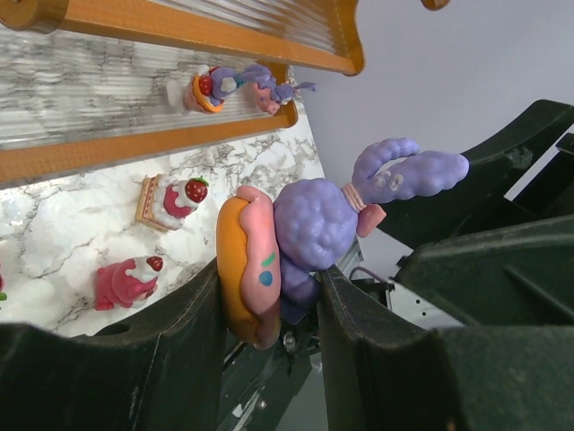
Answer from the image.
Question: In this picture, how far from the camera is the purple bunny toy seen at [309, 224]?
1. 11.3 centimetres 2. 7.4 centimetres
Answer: 1.

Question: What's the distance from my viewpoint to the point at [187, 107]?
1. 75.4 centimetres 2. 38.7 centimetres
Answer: 2.

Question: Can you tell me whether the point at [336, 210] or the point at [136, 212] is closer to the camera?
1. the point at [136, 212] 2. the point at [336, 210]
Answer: 2.

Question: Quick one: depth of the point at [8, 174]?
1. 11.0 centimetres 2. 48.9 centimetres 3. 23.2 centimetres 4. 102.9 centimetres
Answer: 3.

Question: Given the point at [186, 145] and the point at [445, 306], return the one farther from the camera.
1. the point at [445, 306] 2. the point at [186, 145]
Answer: 2.

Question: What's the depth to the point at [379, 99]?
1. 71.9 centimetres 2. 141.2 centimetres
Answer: 1.

